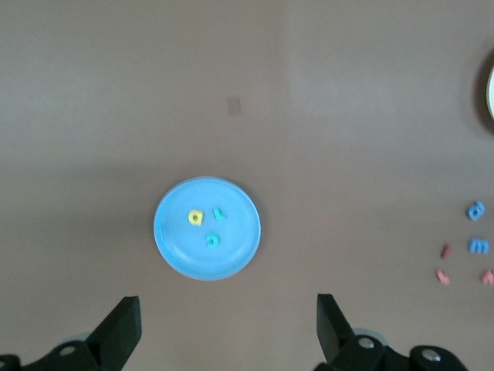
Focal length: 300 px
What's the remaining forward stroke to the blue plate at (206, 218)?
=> 408 millimeters
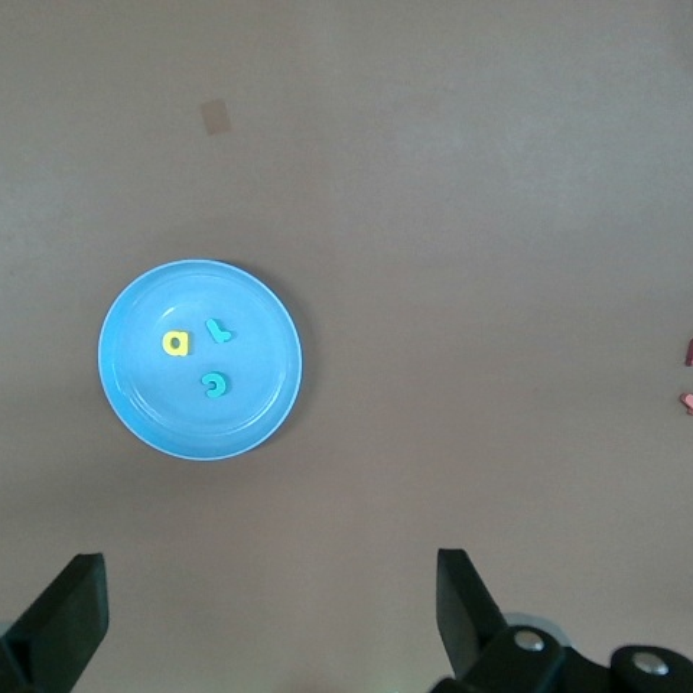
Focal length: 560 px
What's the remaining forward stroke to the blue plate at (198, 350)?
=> 399 millimeters
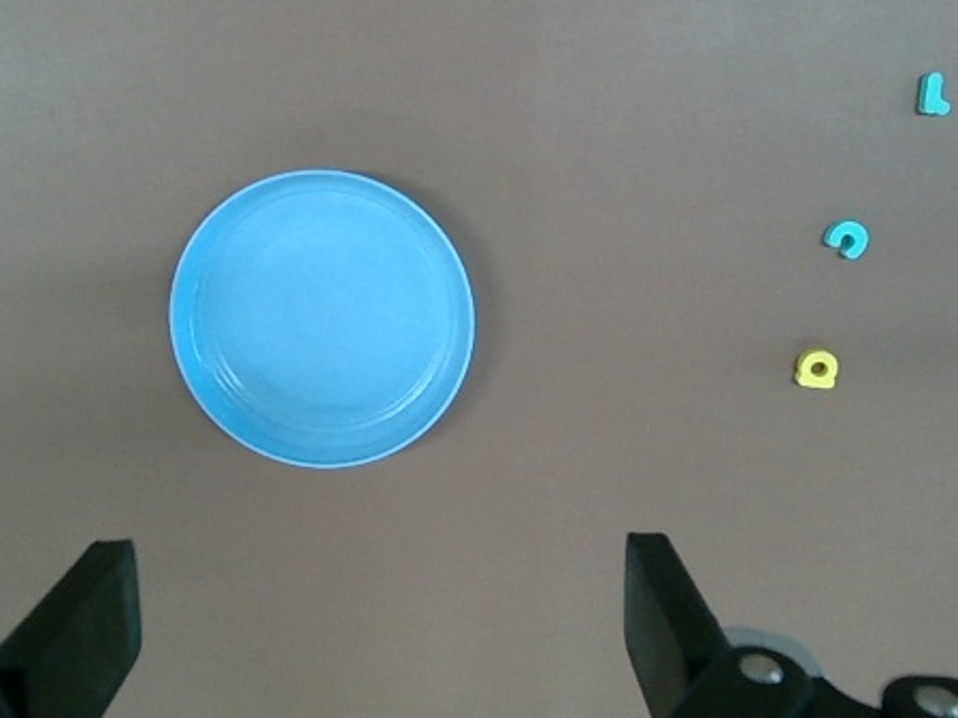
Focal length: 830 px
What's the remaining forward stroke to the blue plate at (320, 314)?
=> 390 millimeters
